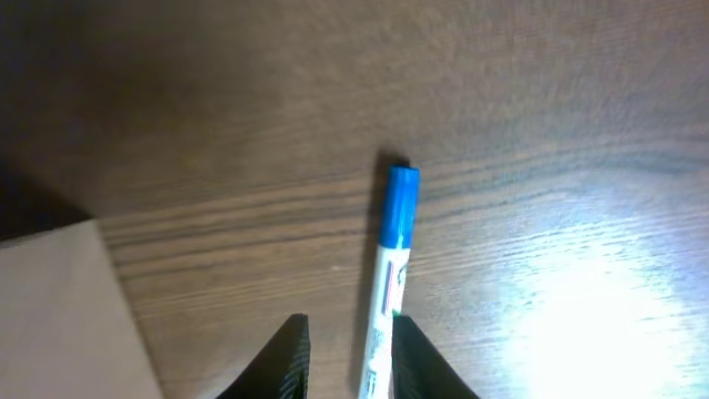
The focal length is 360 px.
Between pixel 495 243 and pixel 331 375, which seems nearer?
pixel 495 243

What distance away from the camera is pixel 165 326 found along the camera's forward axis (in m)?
0.207

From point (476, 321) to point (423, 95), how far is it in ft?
0.396

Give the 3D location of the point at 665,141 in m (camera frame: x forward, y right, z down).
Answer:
(0.164, 0.145, -0.026)

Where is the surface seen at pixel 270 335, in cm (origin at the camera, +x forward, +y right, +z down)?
(20.2, -4.5, 7.7)

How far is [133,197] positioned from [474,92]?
183mm

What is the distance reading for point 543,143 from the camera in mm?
169

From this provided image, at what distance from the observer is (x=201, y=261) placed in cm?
19.6

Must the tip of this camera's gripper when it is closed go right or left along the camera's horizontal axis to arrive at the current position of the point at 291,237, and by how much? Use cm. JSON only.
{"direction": "left", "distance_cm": 3.1}

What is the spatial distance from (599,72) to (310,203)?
0.483 feet

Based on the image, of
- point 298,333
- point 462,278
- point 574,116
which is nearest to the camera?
point 298,333

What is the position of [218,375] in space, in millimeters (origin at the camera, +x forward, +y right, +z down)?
(211, -78, 104)

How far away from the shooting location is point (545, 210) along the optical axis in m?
0.175

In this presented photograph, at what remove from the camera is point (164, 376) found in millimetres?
214

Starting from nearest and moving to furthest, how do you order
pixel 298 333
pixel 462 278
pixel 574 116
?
pixel 298 333 < pixel 574 116 < pixel 462 278

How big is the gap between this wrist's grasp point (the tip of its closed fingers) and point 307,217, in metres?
0.097

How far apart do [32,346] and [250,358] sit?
100 mm

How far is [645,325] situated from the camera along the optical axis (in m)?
0.184

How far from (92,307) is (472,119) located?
0.703ft

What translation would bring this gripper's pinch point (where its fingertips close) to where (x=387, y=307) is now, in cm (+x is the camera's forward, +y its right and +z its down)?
(8.5, 1.8, 2.0)

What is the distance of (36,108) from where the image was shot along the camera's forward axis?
18.5cm

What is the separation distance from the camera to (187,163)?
18.5 cm

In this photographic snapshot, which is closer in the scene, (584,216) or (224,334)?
(584,216)

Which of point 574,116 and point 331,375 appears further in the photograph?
point 331,375

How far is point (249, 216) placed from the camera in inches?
7.42

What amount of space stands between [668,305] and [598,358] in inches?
1.71

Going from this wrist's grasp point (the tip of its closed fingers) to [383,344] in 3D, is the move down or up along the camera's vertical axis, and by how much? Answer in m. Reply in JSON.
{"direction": "down", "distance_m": 0.040}
